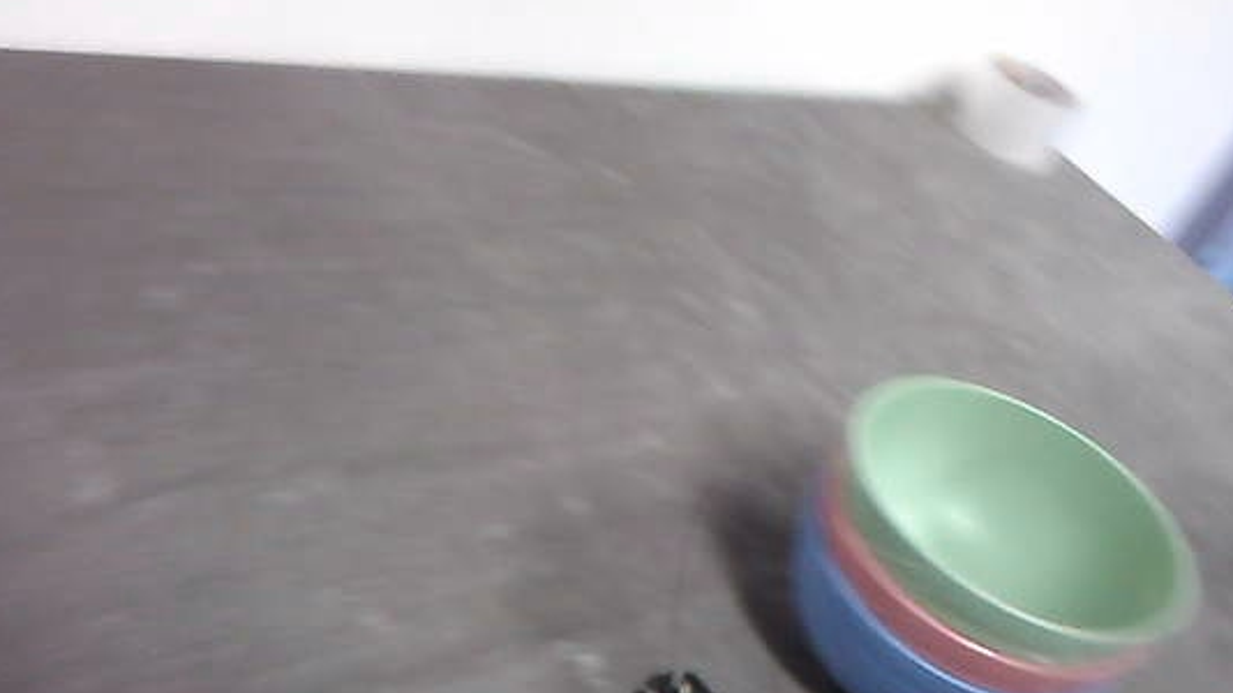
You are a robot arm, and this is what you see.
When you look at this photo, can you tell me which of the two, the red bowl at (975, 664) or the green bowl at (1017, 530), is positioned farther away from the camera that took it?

green bowl

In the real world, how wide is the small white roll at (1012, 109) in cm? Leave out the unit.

11.3

